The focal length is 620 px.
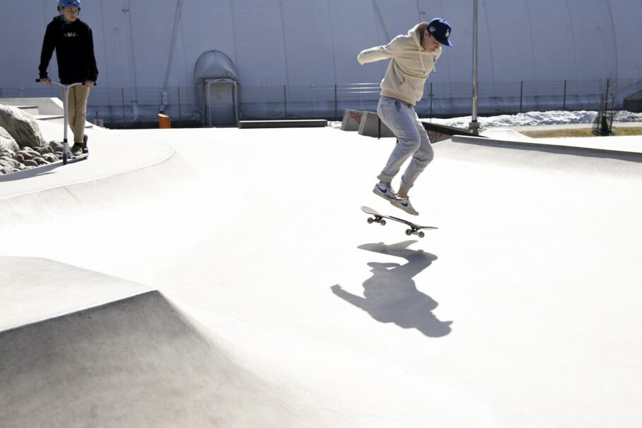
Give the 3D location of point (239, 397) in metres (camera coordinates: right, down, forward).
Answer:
(-0.30, 0.69, 2.32)

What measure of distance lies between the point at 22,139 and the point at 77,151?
132cm

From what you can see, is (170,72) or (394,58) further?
(170,72)

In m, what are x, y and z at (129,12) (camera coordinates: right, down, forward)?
(-9.60, -10.11, 31.05)

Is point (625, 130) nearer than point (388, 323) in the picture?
No

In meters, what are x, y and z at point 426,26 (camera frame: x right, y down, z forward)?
(0.93, -1.65, 5.43)

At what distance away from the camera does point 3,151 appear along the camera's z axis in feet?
26.6

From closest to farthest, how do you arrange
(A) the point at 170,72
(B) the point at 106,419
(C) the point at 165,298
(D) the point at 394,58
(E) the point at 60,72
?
(B) the point at 106,419
(C) the point at 165,298
(D) the point at 394,58
(E) the point at 60,72
(A) the point at 170,72

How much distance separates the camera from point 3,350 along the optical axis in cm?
194

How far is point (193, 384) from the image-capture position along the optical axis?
7.41 feet

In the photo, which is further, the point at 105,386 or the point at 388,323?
the point at 388,323

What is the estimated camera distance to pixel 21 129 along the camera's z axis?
9.29 metres

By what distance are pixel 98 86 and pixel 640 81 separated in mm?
32602

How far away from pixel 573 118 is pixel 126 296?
33.8 meters

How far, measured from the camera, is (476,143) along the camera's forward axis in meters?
12.6

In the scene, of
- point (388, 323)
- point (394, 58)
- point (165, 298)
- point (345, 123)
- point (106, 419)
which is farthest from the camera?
point (345, 123)

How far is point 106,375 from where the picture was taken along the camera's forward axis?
209 cm

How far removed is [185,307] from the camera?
146 inches

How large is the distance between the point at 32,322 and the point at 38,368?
15 centimetres

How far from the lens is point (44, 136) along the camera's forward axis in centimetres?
1099

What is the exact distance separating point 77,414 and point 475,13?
24548mm

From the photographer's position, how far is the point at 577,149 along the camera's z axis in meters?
10.3

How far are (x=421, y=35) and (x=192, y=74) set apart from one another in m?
27.6
